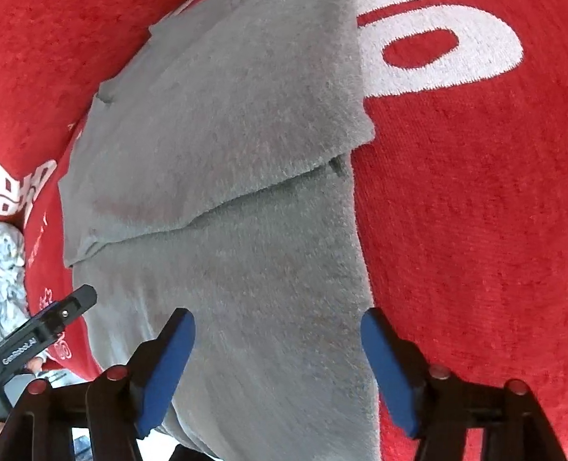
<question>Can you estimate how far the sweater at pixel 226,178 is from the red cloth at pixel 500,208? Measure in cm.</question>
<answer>approx 15.5 centimetres</answer>
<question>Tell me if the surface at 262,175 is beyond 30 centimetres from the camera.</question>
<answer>no</answer>
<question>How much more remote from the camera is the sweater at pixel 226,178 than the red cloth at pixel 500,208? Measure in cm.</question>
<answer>Just about 6.3 centimetres.</answer>
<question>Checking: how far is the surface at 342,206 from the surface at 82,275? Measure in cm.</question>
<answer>That's roughly 37.6 centimetres.</answer>
